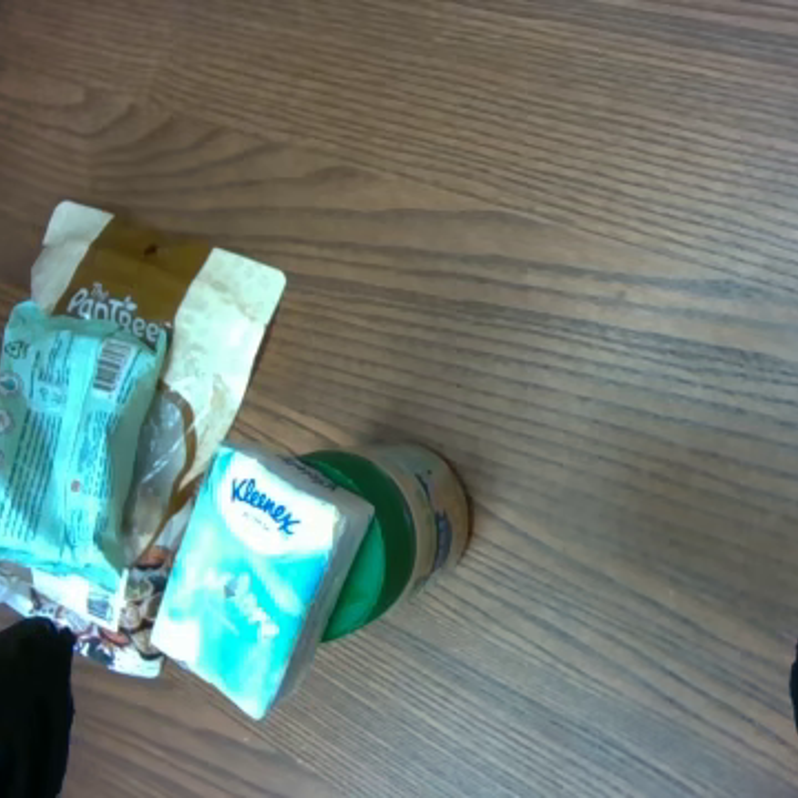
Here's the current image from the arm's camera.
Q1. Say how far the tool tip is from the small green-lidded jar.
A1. 17.9 centimetres

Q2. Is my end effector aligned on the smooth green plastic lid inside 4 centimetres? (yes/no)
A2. no

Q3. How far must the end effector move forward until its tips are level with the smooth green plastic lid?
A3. 12.2 centimetres

